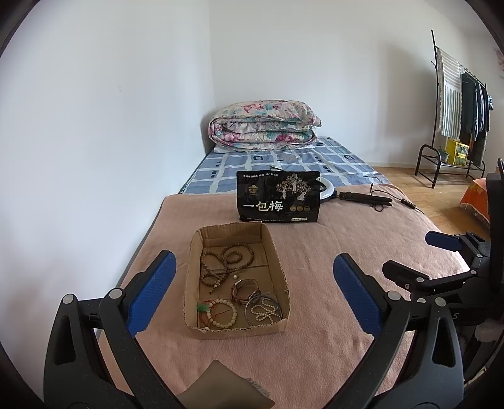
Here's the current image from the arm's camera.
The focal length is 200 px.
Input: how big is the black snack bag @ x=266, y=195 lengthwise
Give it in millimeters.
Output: 234 millimetres
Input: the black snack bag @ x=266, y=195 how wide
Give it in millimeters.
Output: 144 millimetres
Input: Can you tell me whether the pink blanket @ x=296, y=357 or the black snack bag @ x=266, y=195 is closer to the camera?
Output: the pink blanket
